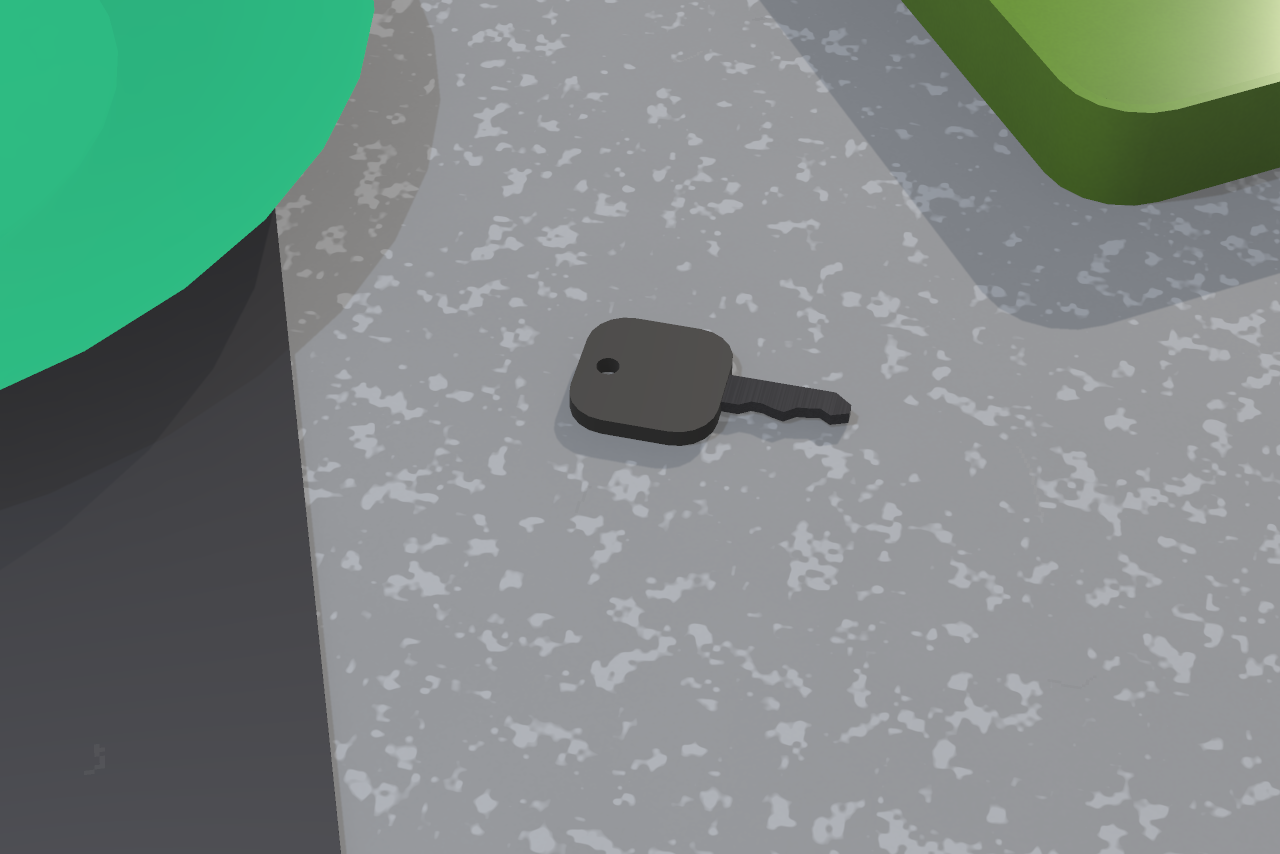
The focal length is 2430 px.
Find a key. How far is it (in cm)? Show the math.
Pixel: (677, 385)
Opposite edges: (576, 369), (849, 414)
Size in the image = √((849 − 576)² + (414 − 369)²) = 277 px
Physical size ≈ 4.7 cm
Distance = focal length × physical size ÷ size in the image = 2430 × 4.7 ÷ 277 = 41.2 cm
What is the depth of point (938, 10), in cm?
48.0
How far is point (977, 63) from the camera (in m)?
0.471
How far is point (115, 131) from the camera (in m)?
0.453
